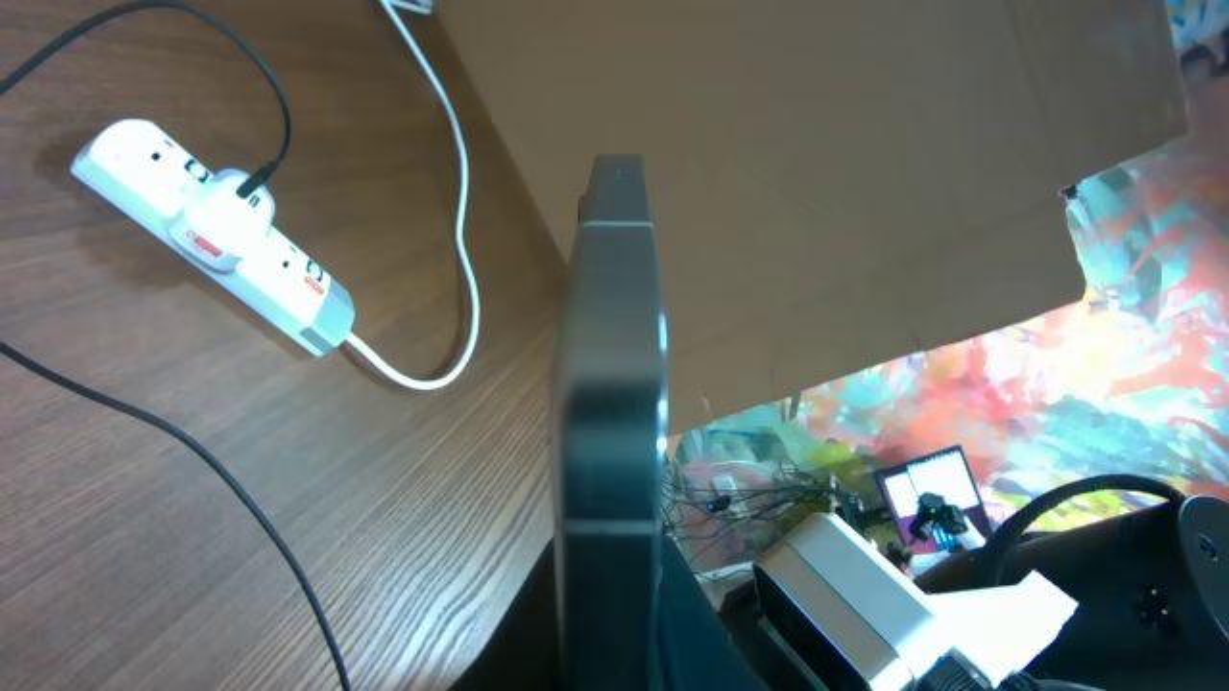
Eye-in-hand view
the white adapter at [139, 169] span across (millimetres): 63
